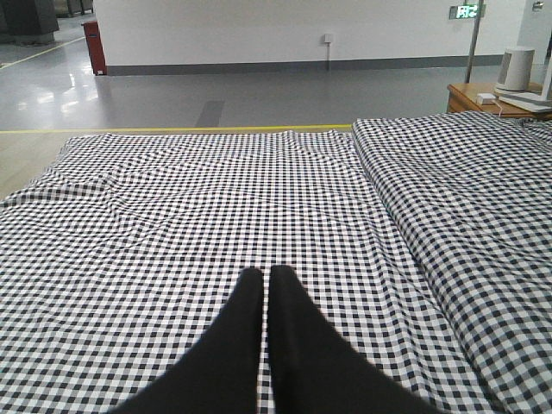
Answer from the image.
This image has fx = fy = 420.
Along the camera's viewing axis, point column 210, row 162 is 132.2 cm out.
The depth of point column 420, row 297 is 74.8 cm.
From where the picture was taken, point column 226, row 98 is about 383.6 cm away.
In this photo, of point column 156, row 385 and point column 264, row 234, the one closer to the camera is point column 156, row 385.
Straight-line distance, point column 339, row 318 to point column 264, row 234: 29.3 cm.
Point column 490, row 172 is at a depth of 102.1 cm.
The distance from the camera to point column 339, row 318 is 72.1 cm.
